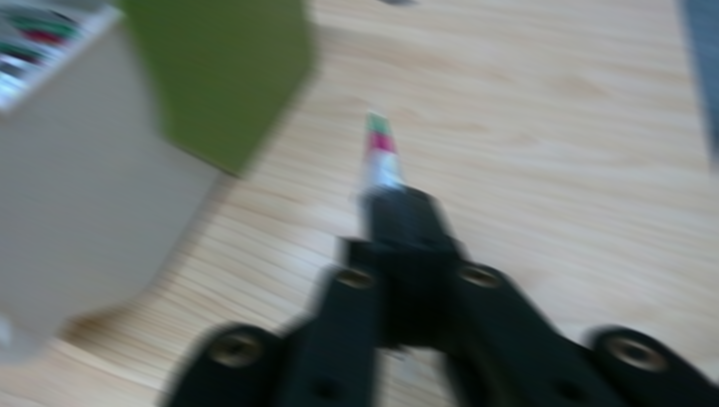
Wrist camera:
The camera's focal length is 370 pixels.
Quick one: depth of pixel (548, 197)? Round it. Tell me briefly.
22 centimetres from the camera.
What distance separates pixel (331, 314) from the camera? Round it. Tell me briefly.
I'd estimate 6 centimetres.
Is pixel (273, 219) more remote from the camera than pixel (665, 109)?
no
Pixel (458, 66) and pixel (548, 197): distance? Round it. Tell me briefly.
roughly 13 centimetres
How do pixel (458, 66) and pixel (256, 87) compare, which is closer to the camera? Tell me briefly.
pixel (256, 87)
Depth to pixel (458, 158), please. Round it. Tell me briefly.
Depth: 24 centimetres.
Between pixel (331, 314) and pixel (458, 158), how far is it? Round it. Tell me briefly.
I'd say 19 centimetres.
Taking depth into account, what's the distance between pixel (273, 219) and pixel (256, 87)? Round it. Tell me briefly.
Approximately 8 centimetres.
